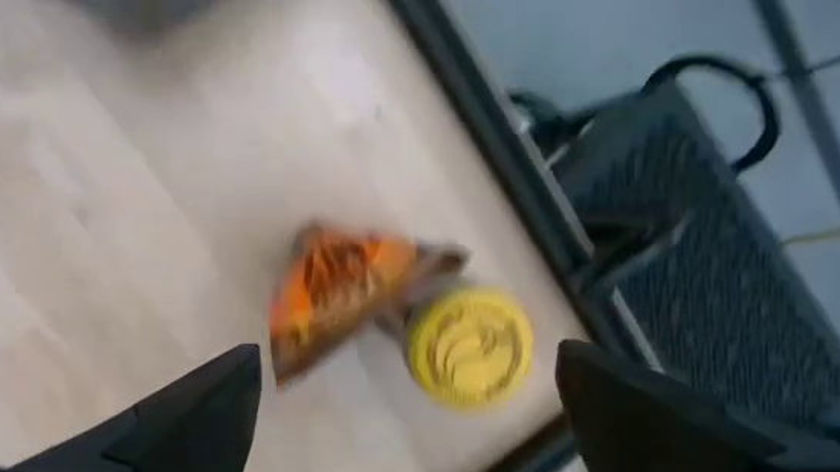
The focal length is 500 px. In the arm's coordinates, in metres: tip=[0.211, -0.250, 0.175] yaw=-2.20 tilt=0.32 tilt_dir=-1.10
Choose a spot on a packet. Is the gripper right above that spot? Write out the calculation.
Packet: at (335, 290)
Where the gripper would land: (361, 315)
Gap right in the image ~ -0.006 m
Gap up in the image ~ 0.005 m
Image right, in the arm's axes = (cos(yaw), sin(yaw)) = (cos(-2.20), sin(-2.20)) = (-0.589, -0.808)
Image up, in the arm's axes = (-sin(yaw), cos(yaw)) = (0.808, -0.589)
Move = gap right * image right + gap up * image up = -0.006 * (-0.589, -0.808) + 0.005 * (0.808, -0.589) = (0.008, 0.002) m
New position = tip + move = (0.211, -0.250) + (0.008, 0.002) = (0.219, -0.248) m
Distance to move = sqrt(0.008**2 + 0.002**2) = 0.008 m
Lined up (within 0.02 m)? 0.008 < 0.02, so yes
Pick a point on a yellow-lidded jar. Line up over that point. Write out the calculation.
Yellow-lidded jar: at (468, 347)
Where the gripper would land: (361, 315)
Gap right in the image ~ 0.041 m
Gap up in the image ~ -0.014 m
Image right, in the arm's axes = (cos(yaw), sin(yaw)) = (cos(-2.20), sin(-2.20)) = (-0.589, -0.808)
Image up, in the arm's axes = (-sin(yaw), cos(yaw)) = (0.808, -0.589)
Move = gap right * image right + gap up * image up = 0.041 * (-0.589, -0.808) + (-0.014) * (0.808, -0.589) = (-0.035, -0.025) m
New position = tip + move = (0.211, -0.250) + (-0.035, -0.025) = (0.176, -0.275) m
Distance to move = sqrt((-0.035)**2 + (-0.025)**2) = 0.043 m
Lined up already (within 0.02 m)? 0.043 >= 0.02, so no
